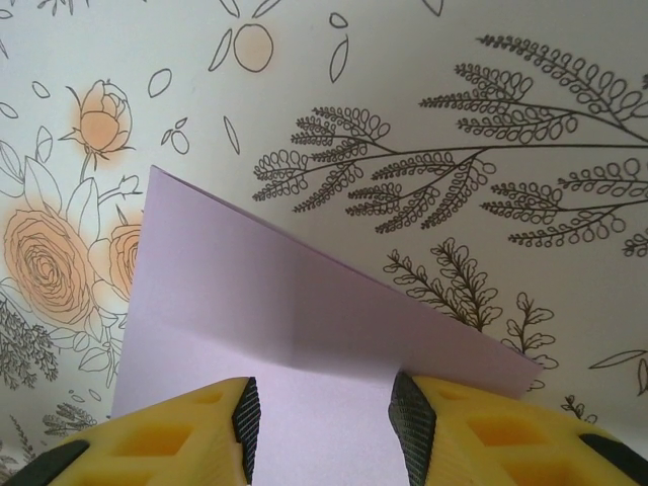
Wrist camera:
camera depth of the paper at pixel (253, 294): 9.8 cm
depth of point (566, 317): 7.5 cm
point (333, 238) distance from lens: 8.7 cm
